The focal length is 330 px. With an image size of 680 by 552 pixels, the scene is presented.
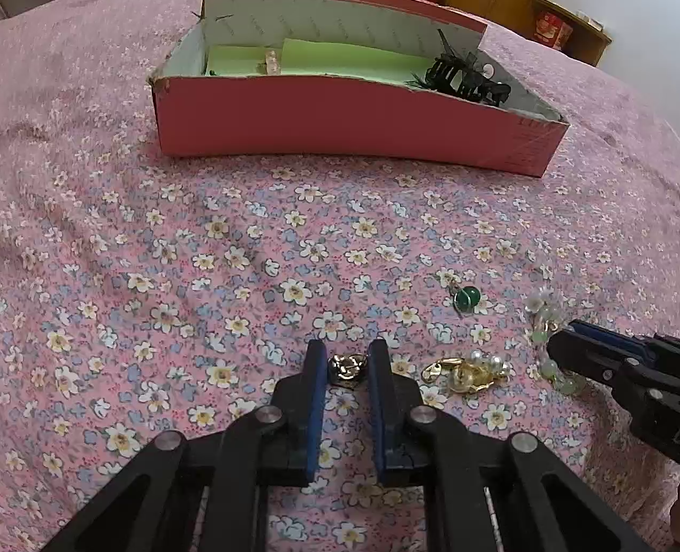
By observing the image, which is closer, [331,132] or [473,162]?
[331,132]

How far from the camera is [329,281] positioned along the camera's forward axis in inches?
5.31

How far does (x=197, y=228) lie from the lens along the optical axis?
13.8cm

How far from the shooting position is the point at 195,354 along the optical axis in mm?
110

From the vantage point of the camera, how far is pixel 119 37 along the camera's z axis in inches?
10.08

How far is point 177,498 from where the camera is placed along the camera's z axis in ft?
0.173

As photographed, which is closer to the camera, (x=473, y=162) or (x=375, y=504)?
(x=375, y=504)

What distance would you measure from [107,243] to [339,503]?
143mm

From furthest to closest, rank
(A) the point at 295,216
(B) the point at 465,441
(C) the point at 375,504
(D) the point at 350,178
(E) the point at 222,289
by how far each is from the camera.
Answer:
(D) the point at 350,178
(A) the point at 295,216
(E) the point at 222,289
(C) the point at 375,504
(B) the point at 465,441

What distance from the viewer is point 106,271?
0.117m

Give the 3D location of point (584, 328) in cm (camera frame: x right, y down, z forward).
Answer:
(11.5, 2.5, 12.2)

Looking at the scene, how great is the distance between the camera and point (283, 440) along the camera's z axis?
0.073 metres

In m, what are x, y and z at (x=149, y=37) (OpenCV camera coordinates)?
(-0.227, -0.280, 0.260)

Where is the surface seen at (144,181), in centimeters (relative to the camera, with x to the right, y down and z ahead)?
(-10.2, -4.9, 14.4)

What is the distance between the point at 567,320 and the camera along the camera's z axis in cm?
13.9

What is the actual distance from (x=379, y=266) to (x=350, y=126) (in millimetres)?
78

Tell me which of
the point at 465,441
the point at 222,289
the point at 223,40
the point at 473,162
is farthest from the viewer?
the point at 223,40

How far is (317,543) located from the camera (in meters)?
0.077

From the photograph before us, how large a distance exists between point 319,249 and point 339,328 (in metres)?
0.037

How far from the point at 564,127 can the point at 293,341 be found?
232 mm

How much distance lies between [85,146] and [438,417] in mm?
234

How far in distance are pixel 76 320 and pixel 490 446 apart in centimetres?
15.1

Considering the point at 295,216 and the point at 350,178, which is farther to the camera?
the point at 350,178
